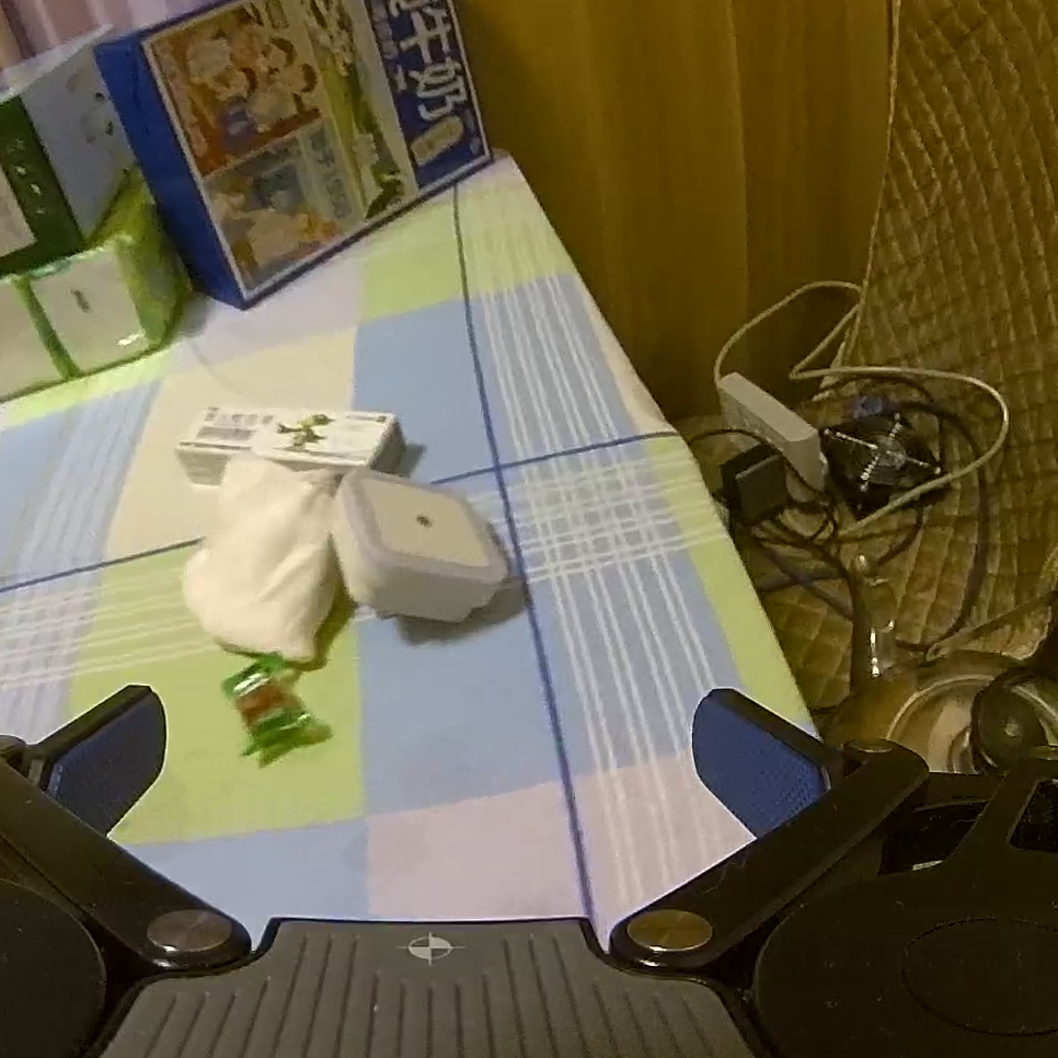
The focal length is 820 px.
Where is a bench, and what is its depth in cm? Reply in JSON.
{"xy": [462, 780], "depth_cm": 29.3}
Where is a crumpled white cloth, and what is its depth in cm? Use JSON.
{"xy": [267, 558], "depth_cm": 35.5}
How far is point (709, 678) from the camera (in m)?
0.298
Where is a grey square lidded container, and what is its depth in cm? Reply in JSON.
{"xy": [421, 545], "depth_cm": 32.6}
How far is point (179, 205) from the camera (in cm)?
57.4
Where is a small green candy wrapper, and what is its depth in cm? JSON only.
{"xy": [273, 709], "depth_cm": 32.2}
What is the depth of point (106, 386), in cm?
58.0
